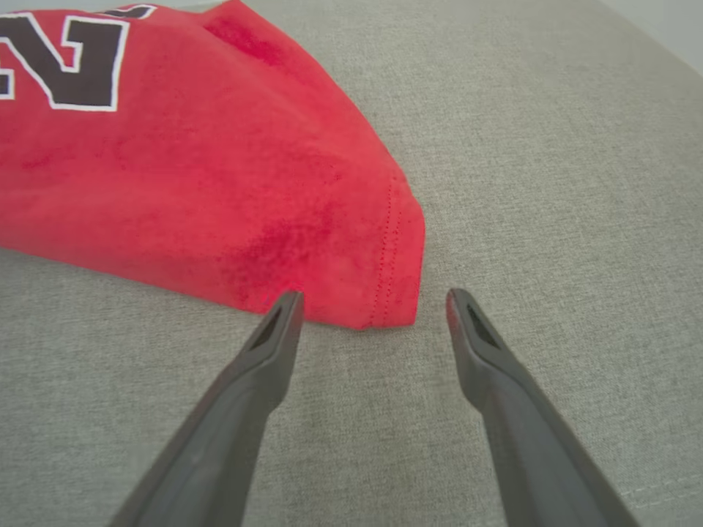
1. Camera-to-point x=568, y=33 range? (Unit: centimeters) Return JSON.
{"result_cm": 29.5}
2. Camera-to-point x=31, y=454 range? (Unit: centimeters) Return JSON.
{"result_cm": 14.4}
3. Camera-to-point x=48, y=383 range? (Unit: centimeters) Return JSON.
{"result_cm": 15.7}
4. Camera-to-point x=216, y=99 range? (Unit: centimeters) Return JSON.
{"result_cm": 18.0}
